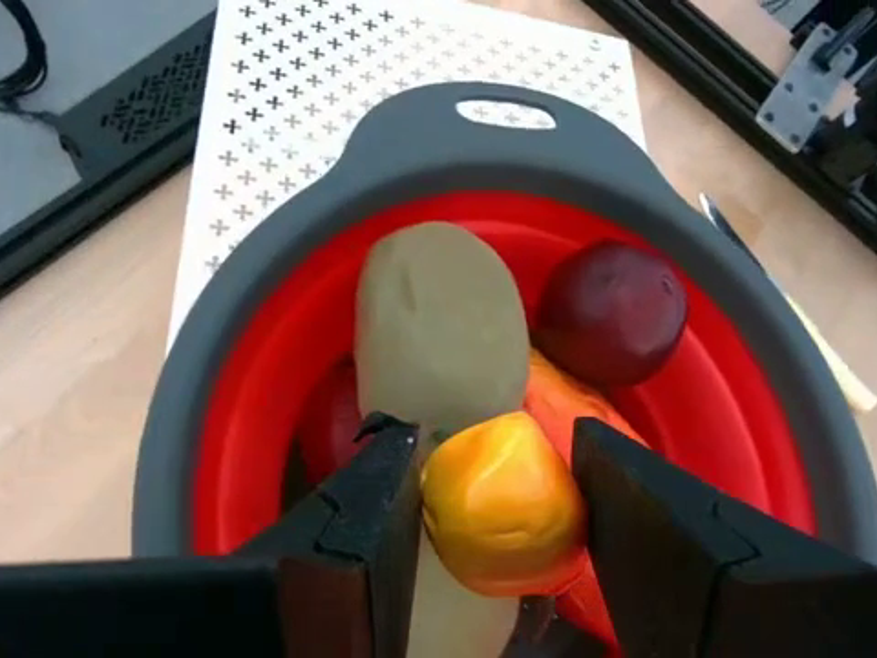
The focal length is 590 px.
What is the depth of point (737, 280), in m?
0.191
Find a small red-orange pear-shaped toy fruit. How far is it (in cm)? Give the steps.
Pixel: (505, 520)
Endpoints: (467, 430), (539, 592)
Size in pixels = √((539 - 467)² + (592 - 430)²) = 177 px
True size ≈ 2.7 cm
Depth = focal length · true size / size in pixels = 590 · 2.7 / 177 = 9.0 cm
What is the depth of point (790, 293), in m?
0.492
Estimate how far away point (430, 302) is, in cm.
14.4
